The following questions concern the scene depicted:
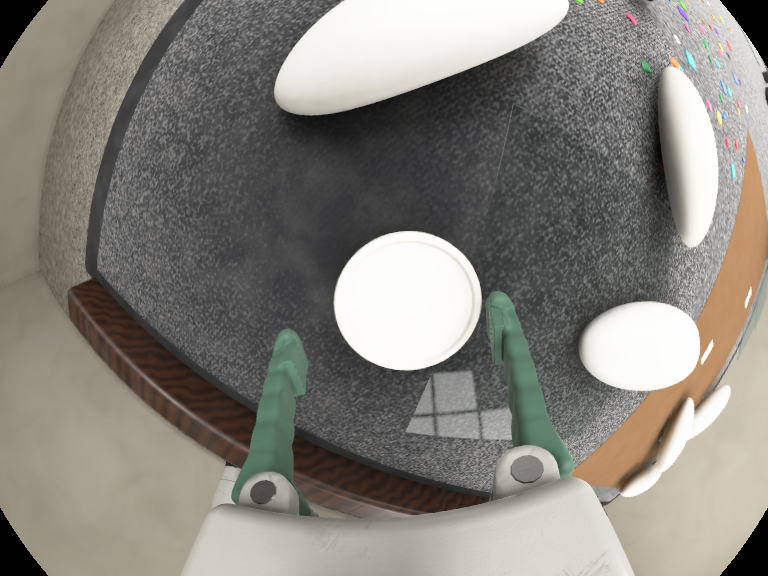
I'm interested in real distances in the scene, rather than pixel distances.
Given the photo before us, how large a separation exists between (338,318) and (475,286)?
0.098 metres

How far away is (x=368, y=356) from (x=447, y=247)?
0.098 m

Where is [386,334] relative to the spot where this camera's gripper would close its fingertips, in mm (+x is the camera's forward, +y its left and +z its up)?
(17, 4, -4)

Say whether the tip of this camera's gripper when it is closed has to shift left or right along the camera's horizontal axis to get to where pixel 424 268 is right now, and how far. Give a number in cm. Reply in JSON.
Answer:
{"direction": "right", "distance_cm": 2.1}

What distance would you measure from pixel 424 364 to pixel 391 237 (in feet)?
0.324

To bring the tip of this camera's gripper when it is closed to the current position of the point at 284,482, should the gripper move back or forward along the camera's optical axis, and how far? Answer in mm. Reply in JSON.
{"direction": "back", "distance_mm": 112}

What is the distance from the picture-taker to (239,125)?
7.17 inches

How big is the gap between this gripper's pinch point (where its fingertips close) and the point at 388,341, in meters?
0.021

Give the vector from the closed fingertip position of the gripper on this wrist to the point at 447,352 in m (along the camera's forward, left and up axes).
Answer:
(0.019, -0.042, -0.019)

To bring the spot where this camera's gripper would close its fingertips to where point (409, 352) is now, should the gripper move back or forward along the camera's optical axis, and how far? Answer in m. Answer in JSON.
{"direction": "forward", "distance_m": 0.021}

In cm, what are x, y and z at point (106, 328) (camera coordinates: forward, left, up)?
(20.6, 35.6, -5.2)

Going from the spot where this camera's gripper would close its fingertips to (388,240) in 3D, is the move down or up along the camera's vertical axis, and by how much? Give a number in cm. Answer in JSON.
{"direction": "up", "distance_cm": 6.0}

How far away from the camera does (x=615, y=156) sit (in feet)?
0.582

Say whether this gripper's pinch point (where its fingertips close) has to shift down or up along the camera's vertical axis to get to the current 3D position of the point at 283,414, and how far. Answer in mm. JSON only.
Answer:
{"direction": "down", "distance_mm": 28}

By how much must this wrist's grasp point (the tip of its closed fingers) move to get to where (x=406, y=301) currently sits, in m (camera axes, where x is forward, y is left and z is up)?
(0.008, -0.010, 0.020)

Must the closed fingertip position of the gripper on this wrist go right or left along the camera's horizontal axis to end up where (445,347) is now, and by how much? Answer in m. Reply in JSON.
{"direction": "right", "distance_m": 0.040}

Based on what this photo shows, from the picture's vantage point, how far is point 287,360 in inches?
5.46

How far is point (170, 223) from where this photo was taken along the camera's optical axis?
0.689 ft

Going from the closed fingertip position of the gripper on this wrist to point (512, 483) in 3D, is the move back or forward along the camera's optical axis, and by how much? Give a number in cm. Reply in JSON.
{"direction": "back", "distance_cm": 12.5}

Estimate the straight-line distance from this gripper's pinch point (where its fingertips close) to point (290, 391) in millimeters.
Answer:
76
